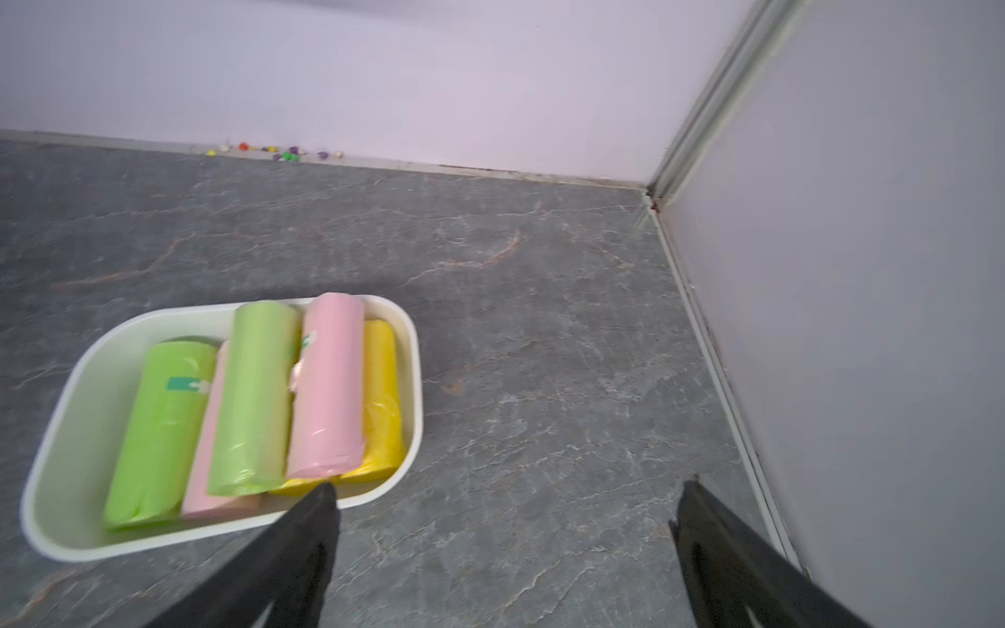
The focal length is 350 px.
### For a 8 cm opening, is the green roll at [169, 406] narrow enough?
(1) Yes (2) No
1

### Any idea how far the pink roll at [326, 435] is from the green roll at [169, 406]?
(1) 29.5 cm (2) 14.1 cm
2

